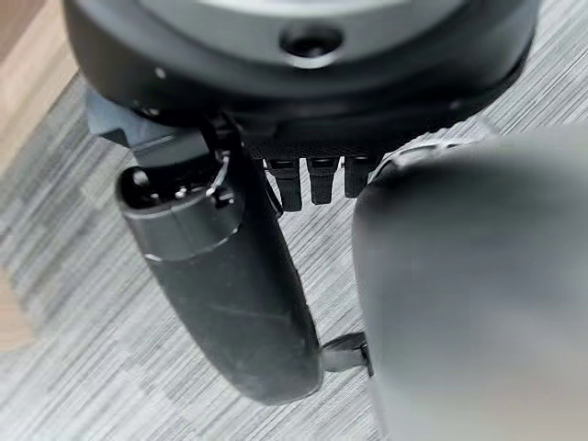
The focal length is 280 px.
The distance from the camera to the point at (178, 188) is 6.1cm.
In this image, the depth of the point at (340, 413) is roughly 58.5cm.
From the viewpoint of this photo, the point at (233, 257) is 6.9cm away.
